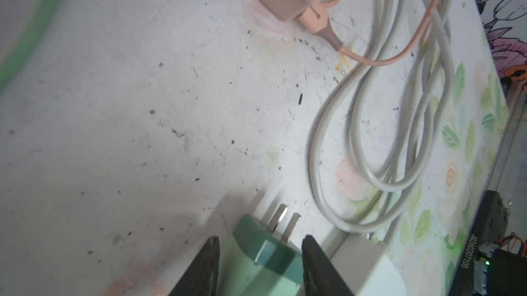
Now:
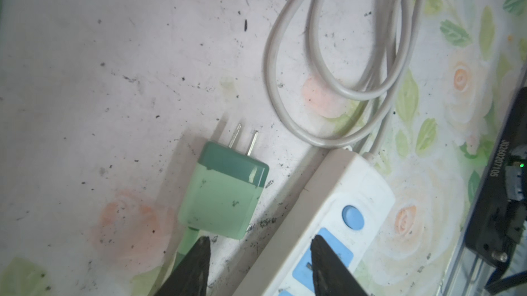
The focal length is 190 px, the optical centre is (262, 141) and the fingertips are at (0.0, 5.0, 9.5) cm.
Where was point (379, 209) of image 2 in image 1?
out of view
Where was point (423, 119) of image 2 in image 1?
[422, 210]
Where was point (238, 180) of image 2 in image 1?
[279, 275]
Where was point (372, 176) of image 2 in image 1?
[395, 275]
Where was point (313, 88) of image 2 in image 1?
[346, 169]
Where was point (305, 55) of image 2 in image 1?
[344, 136]
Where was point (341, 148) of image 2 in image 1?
[362, 234]
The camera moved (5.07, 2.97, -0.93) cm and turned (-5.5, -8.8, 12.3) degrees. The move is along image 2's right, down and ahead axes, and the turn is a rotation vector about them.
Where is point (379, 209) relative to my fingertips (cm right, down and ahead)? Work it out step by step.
Same point in image 1: out of view, so can't triangulate
Depth: about 13.4 cm
Right of the camera: about 8.3 cm
Down from the camera: about 4.5 cm
From the fingertips = (right, down, depth) - fingertips = (8.3, 4.5, 13.4) - (0.0, 5.0, 9.5) = (8.3, -0.5, 3.9) cm
Would the fingertips close on that exact spot? no
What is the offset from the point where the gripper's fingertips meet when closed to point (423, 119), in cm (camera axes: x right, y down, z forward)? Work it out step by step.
Same point in image 1: (422, 210)
Lens distortion: small
Without the rotation = (422, 210) rotated by (5.5, 8.8, -12.3) degrees = (486, 156)
Disparity in x = 486 - 423 = 63 px
Pixels from centre = 486 - 262 = 224 px
Depth = (focal length * move right - pixels from centre * move ahead) / disparity = (190 * 5.07 - 224 * (-0.93)) / 63 = (963.3 - (-208.32)) / 63 = 1171.62 / 63 = 18.6 cm
Right of the camera: about 15.8 cm
Down from the camera: about -2.0 cm
From the fingertips = (right, down, depth) - fingertips = (15.8, -2.0, 18.6) - (0.0, 5.0, 9.5) = (15.8, -7.0, 9.1) cm
Would the fingertips close on that exact spot? no
